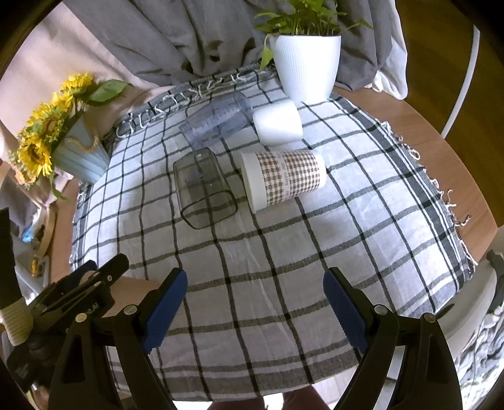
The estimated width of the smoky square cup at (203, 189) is 0.061 m.
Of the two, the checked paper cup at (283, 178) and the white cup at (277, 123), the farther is the white cup.
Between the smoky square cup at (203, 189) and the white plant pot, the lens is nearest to the smoky square cup.
